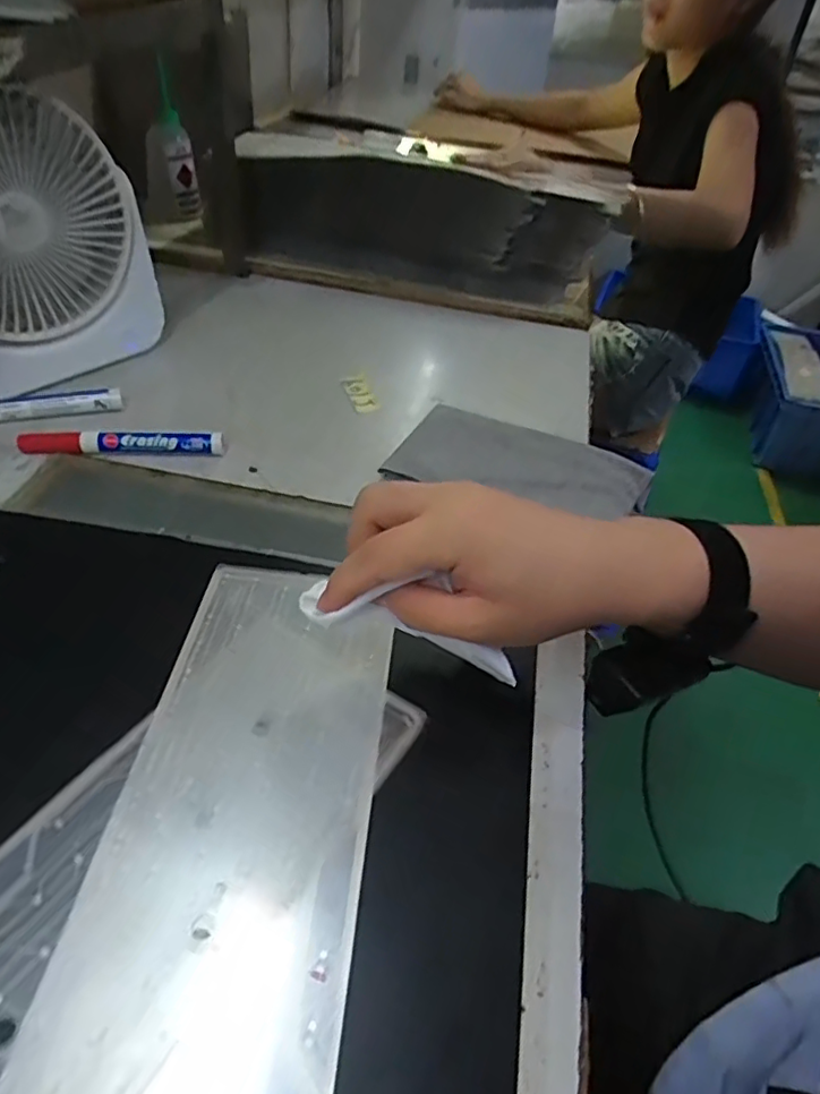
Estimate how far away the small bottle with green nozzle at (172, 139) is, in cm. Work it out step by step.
Opposite edges: (159, 54), (162, 225)
Real size ≈ 21.4 cm
Size in the image = √((162 - 159)² + (225 - 54)²) = 171 px
Focal length ≈ 660 px
Distance = focal length × real size / size in the image = 660 × 21.4 / 171 = 82.6 cm
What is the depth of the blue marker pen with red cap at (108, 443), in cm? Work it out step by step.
Opposite edges: (16, 442), (223, 444)
Real size ≈ 15.2 cm
Size in the image = √((223 - 16)² + (444 - 442)²) = 207 px
Distance = focal length × real size / size in the image = 660 × 15.2 / 207 = 48.5 cm
